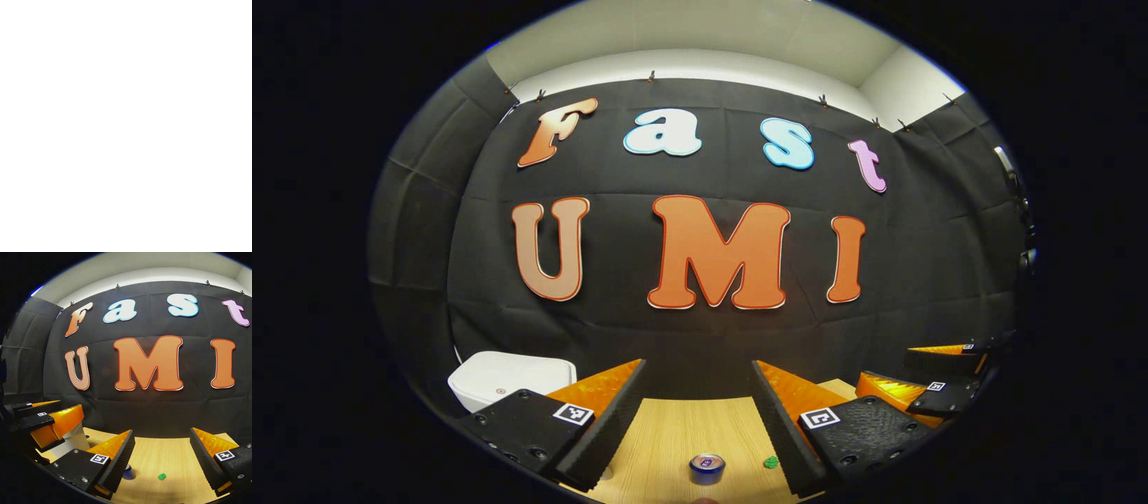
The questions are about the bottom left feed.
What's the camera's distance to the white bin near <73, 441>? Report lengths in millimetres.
about 355 mm
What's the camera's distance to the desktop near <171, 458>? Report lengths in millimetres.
about 382 mm
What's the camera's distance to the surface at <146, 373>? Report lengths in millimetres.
about 568 mm
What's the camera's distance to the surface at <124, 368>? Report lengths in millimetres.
about 614 mm
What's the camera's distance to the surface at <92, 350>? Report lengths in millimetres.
about 702 mm
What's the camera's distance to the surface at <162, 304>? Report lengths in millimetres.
about 545 mm
